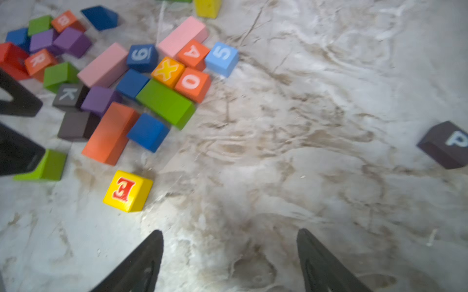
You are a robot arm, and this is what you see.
> is the gripper right of the yellow block at 129,189
Yes
> is the gripper right of the long green block at 164,101
Yes
> What forward advance puts the fingertips level with the yellow block at 129,189? (in centimetres) Round it. Tell me briefly.
It's 5 centimetres.
> How far forward along the tool axis does the long green block at 164,101 sit relative to the gripper's fingertips? (in centimetres) Round it. Tell me briefly.
11 centimetres ahead.
